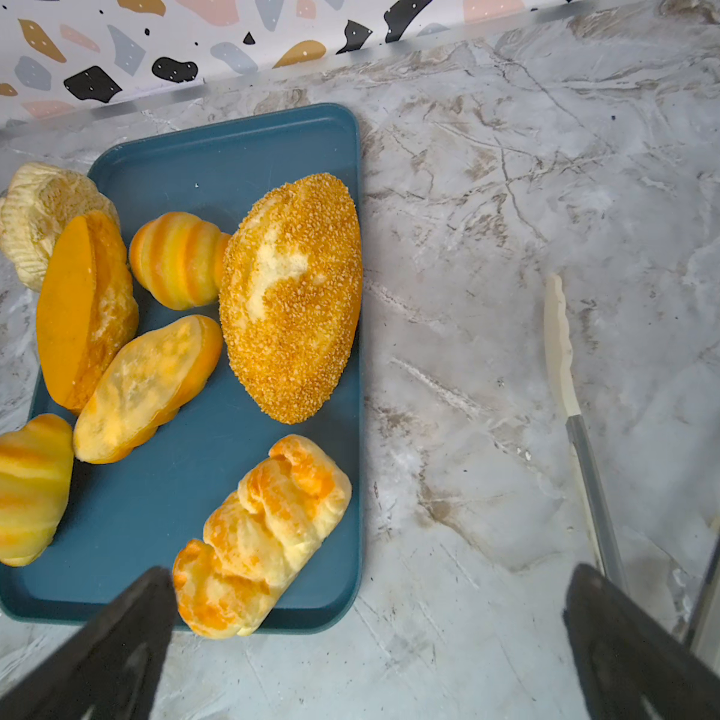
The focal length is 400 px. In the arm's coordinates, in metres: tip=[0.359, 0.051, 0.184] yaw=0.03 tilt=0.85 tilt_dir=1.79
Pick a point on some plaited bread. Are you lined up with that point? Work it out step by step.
Plaited bread: pixel (281, 513)
Where the gripper would land if lowered vertically: (424, 545)
Offset right in the picture ~ -0.072 m
Offset up in the picture ~ 0.017 m
Picture right, in the arm's axes = (cos(yaw), sin(yaw)) = (cos(0.03), sin(0.03)) = (1.000, 0.030)
Picture up, in the arm's axes = (-sin(yaw), cos(yaw)) = (-0.030, 1.000)
Move = offset right * picture right + offset up * picture up = -0.072 * (1.000, 0.030) + 0.017 * (-0.030, 1.000) = (-0.073, 0.015) m
Target = tip + move = (0.359, 0.051) + (-0.073, 0.015) = (0.286, 0.066) m
Length of the move = sqrt((-0.073)**2 + 0.015**2) = 0.075 m
Lined up (within 0.02 m)? 0.075 >= 0.02, so no
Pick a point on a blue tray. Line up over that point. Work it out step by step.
Blue tray: pixel (141, 506)
Where the gripper would land if lowered vertically: (424, 545)
Offset right in the picture ~ -0.198 m
Offset up in the picture ~ 0.023 m
Picture right, in the arm's axes = (cos(yaw), sin(yaw)) = (cos(0.03), sin(0.03)) = (1.000, 0.030)
Picture up, in the arm's axes = (-sin(yaw), cos(yaw)) = (-0.030, 1.000)
Move = offset right * picture right + offset up * picture up = -0.198 * (1.000, 0.030) + 0.023 * (-0.030, 1.000) = (-0.199, 0.017) m
Target = tip + move = (0.359, 0.051) + (-0.199, 0.017) = (0.160, 0.068) m
Length of the move = sqrt((-0.199)**2 + 0.017**2) = 0.200 m
Lined up already (within 0.02 m)? 0.200 >= 0.02, so no
